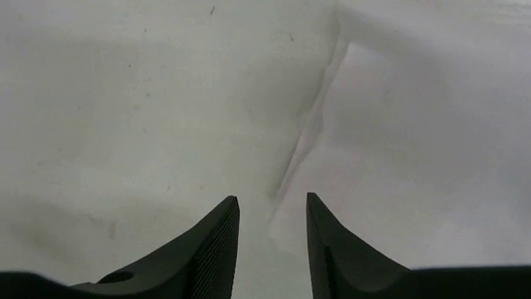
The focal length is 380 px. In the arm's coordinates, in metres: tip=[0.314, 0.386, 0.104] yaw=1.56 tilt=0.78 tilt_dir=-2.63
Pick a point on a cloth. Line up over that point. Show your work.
Cloth: at (444, 145)
Where the gripper would land: (335, 160)
Error right in the picture ≈ 0.057 m
Error up in the picture ≈ 0.013 m
Picture right, in the arm's axes = (cos(yaw), sin(yaw)) = (cos(1.56), sin(1.56)) = (0.011, 1.000)
Picture up, in the arm's axes = (-sin(yaw), cos(yaw)) = (-1.000, 0.011)
Move = error right · picture right + error up · picture up = 0.057 · (0.011, 1.000) + 0.013 · (-1.000, 0.011) = (-0.012, 0.057) m
Goal = tip + move = (0.314, 0.386) + (-0.012, 0.057) = (0.302, 0.443) m
Length of the move = √((-0.012)² + 0.057²) = 0.058 m
Lined up before the move (within 0.02 m)? 0.058 ≥ 0.02, so no
